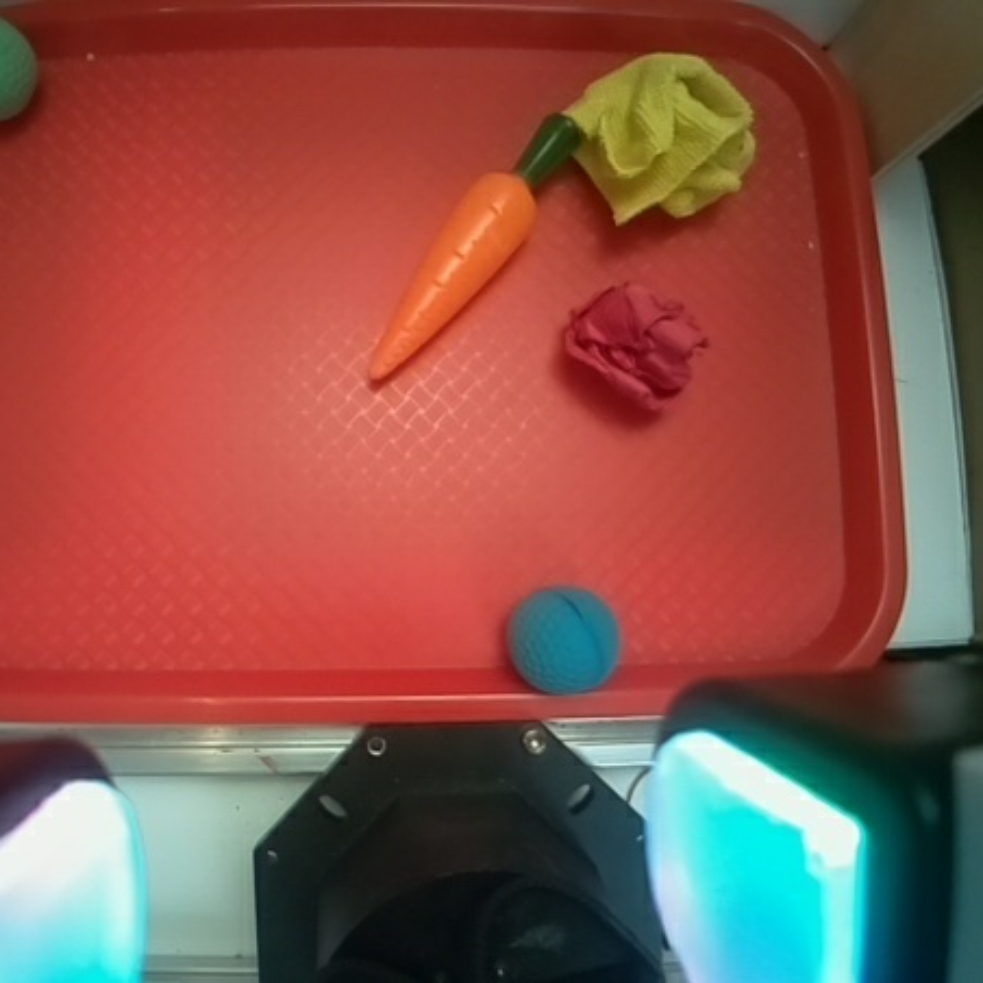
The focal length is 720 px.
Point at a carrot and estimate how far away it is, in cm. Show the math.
Pixel: (457, 270)
Endpoints: (370, 368), (574, 122)
Apparent size = √((574 − 370)² + (368 − 122)²) = 320 px
True size ≈ 12.9 cm
Distance = focal length × true size ÷ apparent size = 720 × 12.9 ÷ 320 = 29.0 cm
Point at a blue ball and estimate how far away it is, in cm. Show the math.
Pixel: (564, 636)
Endpoints: (507, 641), (618, 641)
Apparent size = 618 − 507 = 111 px
True size ≈ 4.0 cm
Distance = focal length × true size ÷ apparent size = 720 × 4.0 ÷ 111 = 25.9 cm
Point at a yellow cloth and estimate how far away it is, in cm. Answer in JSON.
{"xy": [673, 135], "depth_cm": 26.1}
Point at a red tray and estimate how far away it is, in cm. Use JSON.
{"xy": [177, 655], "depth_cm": 28.5}
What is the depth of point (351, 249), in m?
0.297
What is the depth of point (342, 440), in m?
0.292
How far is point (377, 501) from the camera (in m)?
0.290
